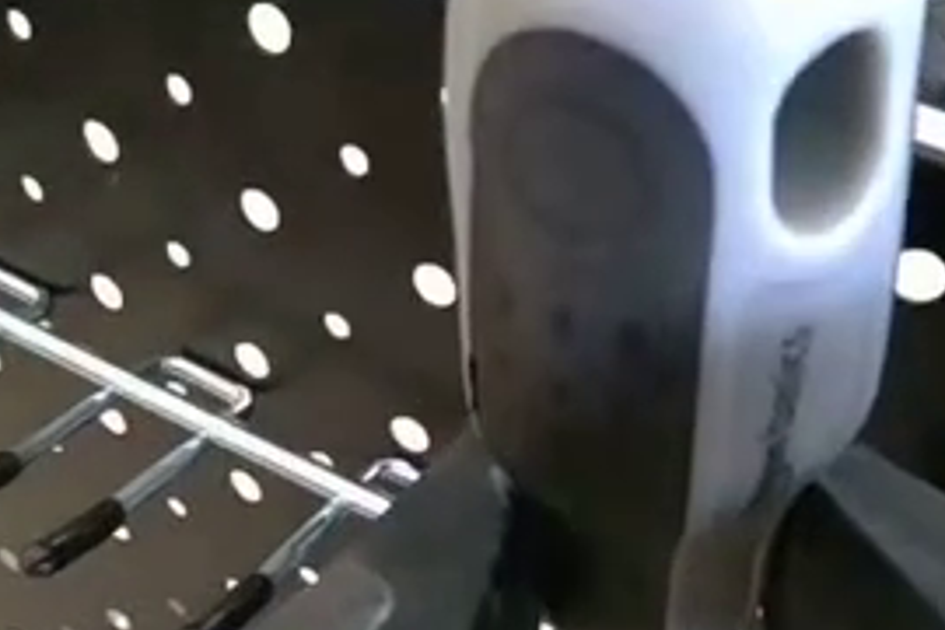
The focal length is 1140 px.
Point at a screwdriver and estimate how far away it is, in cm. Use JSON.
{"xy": [680, 166], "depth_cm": 6.4}
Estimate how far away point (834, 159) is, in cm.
6.8
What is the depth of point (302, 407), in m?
0.149
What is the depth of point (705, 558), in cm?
8.4
